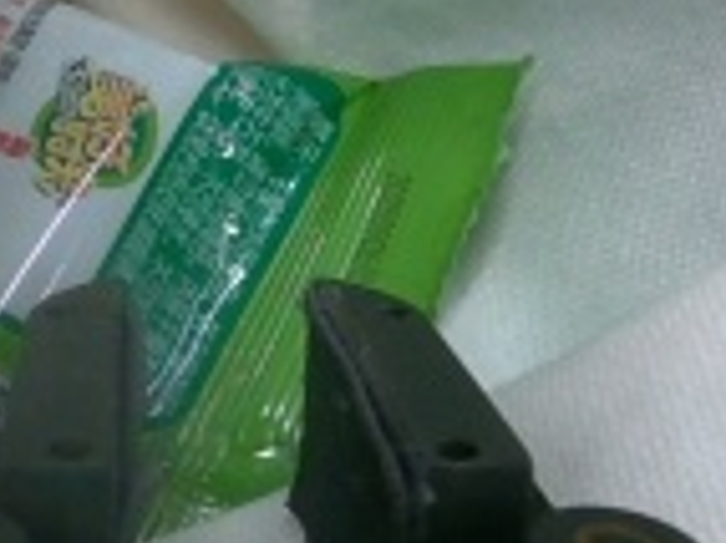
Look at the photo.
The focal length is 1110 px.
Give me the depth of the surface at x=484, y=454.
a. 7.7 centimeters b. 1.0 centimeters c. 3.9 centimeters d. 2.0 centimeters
a. 7.7 centimeters
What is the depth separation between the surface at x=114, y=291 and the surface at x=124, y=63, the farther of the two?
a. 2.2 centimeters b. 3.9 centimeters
a. 2.2 centimeters
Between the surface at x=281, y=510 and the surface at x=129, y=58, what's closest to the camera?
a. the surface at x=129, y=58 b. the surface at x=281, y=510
b. the surface at x=281, y=510
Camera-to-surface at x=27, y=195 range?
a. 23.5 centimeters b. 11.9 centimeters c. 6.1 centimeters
b. 11.9 centimeters
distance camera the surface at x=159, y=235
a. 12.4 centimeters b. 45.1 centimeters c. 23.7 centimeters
a. 12.4 centimeters
